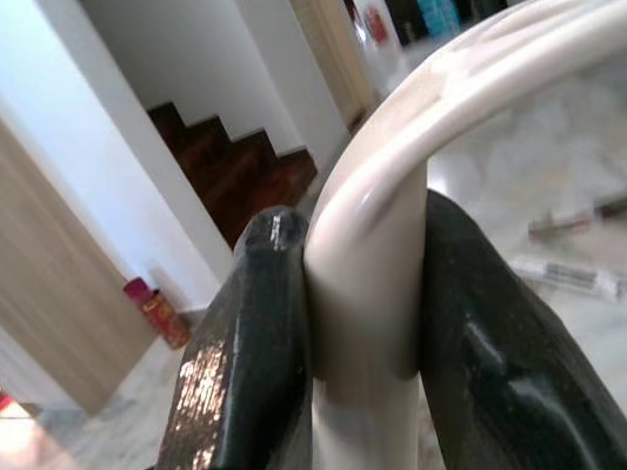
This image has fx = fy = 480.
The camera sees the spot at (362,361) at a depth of 8 cm.
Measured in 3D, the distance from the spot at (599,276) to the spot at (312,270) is 119 cm.
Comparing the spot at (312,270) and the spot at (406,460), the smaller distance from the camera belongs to the spot at (312,270).
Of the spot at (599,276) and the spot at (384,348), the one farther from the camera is the spot at (599,276).
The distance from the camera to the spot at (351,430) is 9 cm.
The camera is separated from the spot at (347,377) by 8 cm.
